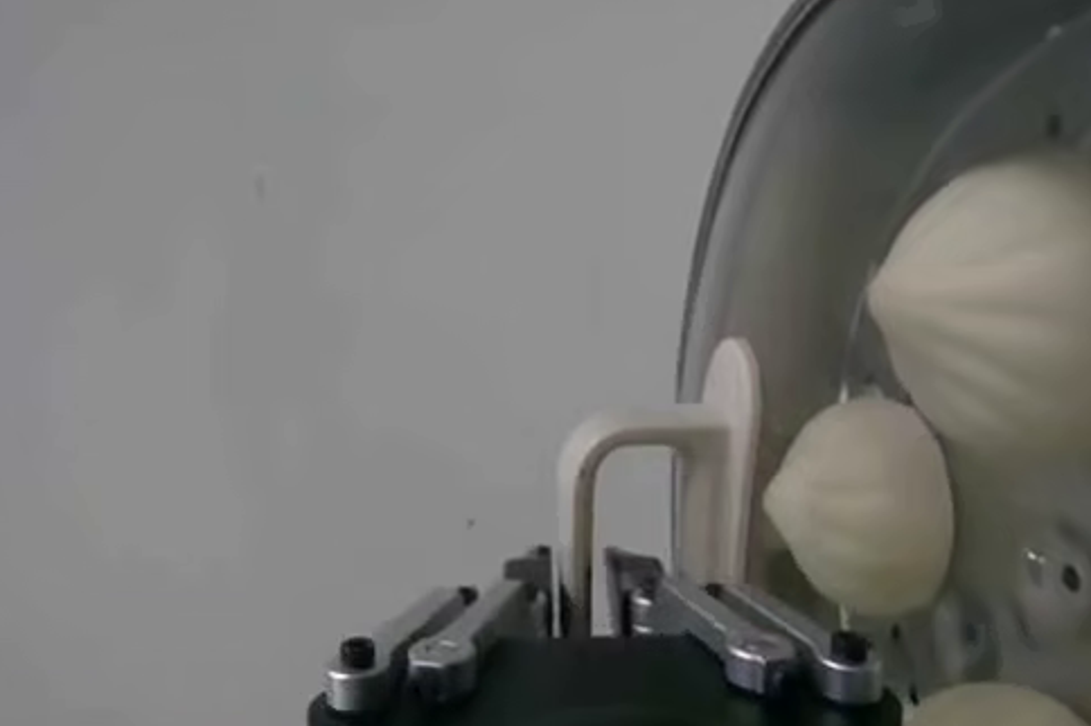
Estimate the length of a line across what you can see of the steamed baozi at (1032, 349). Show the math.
Actual span ≈ 7.0 cm
Endpoints: (1032, 156), (1032, 454)
Span in pixels = 454 - 156 = 298 px
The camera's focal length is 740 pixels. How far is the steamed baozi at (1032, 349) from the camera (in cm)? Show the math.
Distance = focal length · actual span / span in pixels = 740 · 7.0 / 298 = 17.4 cm
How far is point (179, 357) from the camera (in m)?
0.494
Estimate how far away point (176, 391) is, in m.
0.496
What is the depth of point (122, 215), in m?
0.481
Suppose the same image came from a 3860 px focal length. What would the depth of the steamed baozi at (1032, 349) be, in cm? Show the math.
Distance = focal length · actual span / span in pixels = 3860 · 7.0 / 298 = 90.7 cm
